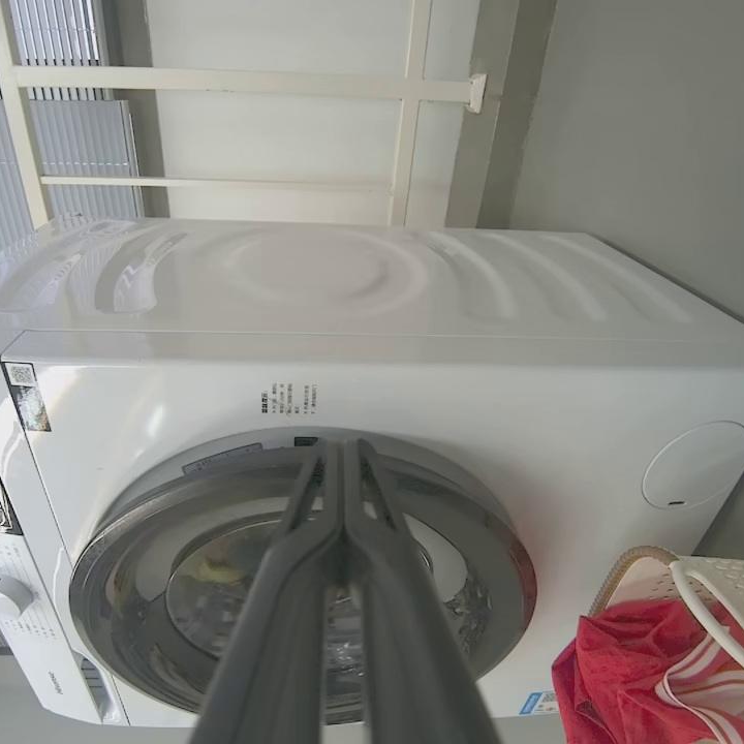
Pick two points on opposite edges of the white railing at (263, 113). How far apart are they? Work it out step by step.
Physical span ≈ 77.2 cm
Endpoints: (5, 113), (417, 113)
Span in pixels = 417 - 5 = 412 px
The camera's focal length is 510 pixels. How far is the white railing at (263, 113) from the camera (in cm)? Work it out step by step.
Depth = focal length · physical span / span in pixels = 510 · 77.2 / 412 = 95.6 cm
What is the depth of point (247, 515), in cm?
42.7
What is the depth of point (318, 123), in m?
1.012
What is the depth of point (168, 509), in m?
0.400
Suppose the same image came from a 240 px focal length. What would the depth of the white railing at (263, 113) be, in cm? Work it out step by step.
Depth = focal length · physical span / span in pixels = 240 · 77.2 / 412 = 45.0 cm
